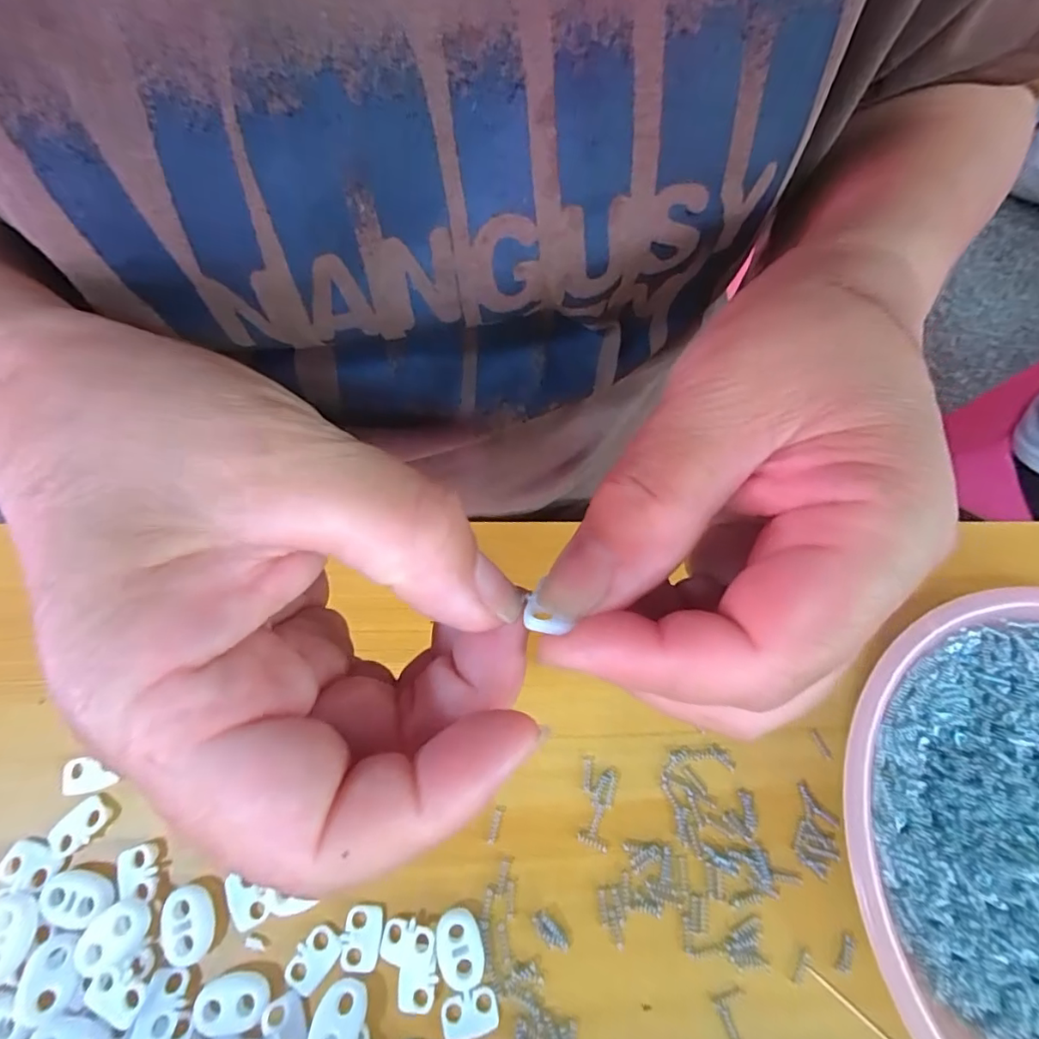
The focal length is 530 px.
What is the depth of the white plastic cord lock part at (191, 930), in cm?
17.4
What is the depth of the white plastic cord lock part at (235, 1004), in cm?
16.7
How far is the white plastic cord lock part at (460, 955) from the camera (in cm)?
17.9
